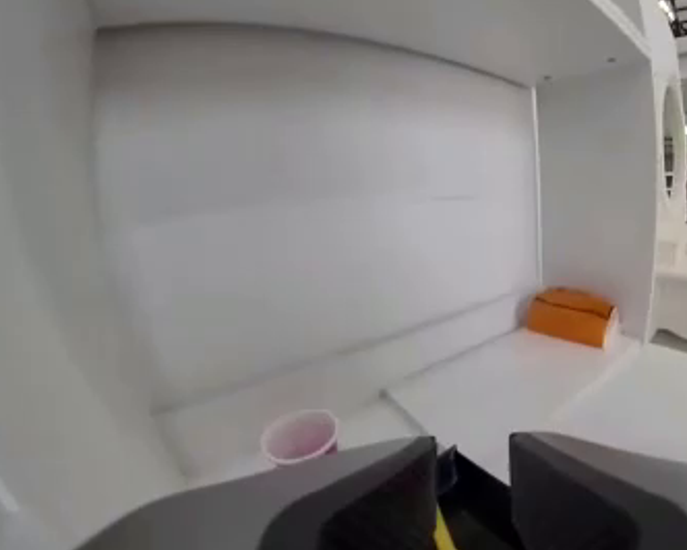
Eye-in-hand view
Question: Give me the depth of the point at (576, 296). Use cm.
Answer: 43.3

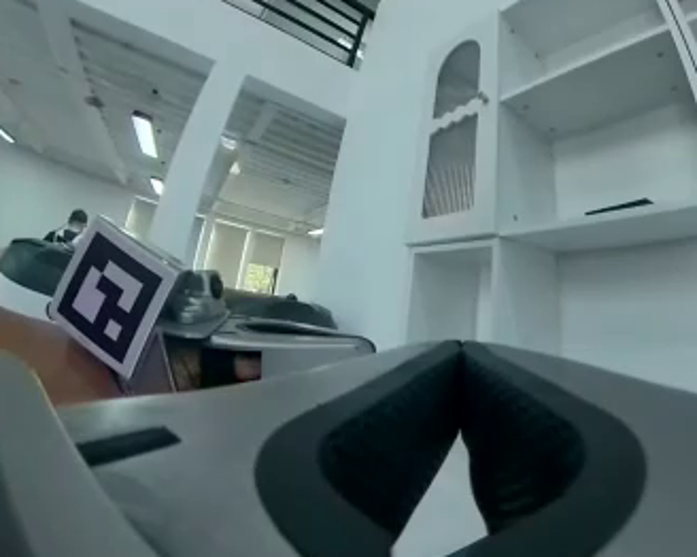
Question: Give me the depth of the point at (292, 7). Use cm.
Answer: 209.6

